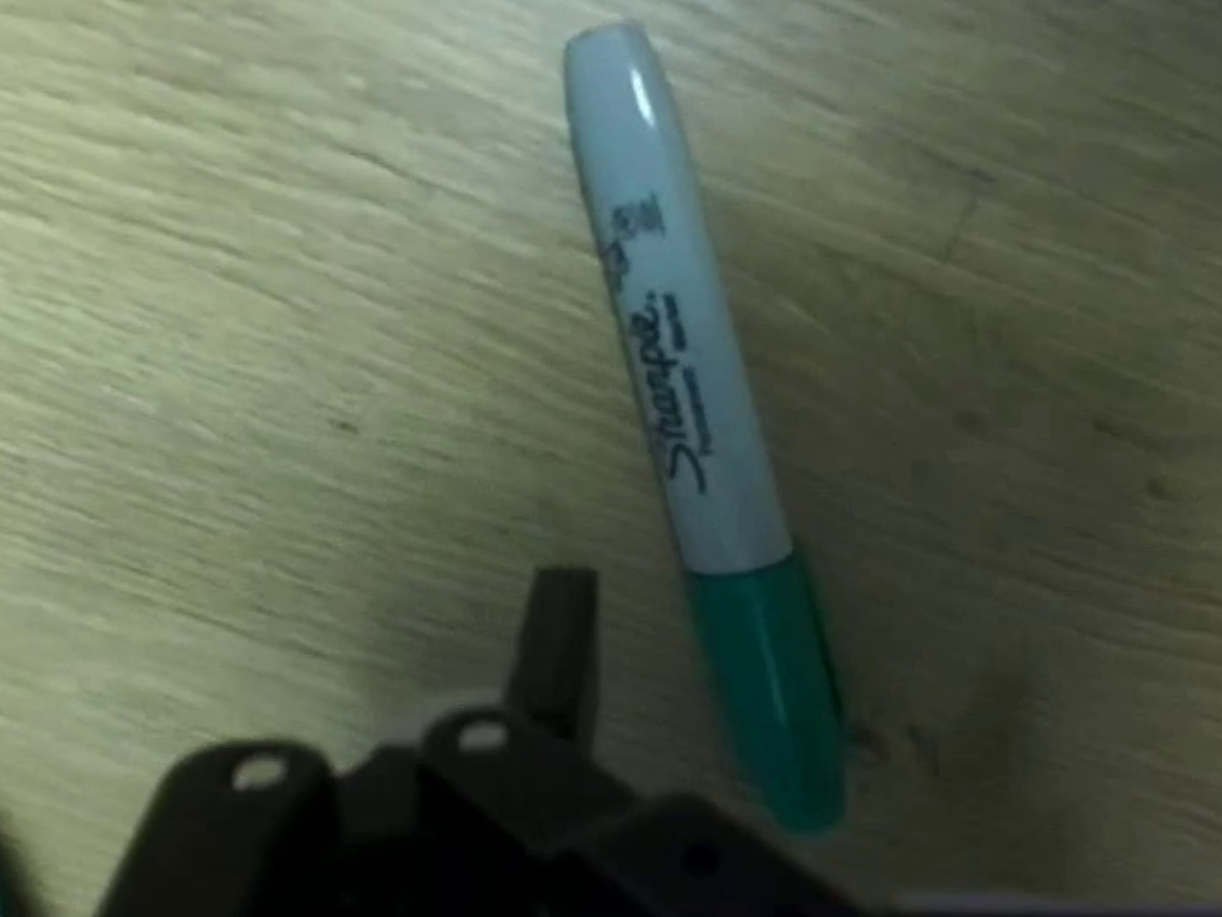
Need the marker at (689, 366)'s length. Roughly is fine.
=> 141 mm
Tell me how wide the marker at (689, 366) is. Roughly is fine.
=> 19 mm
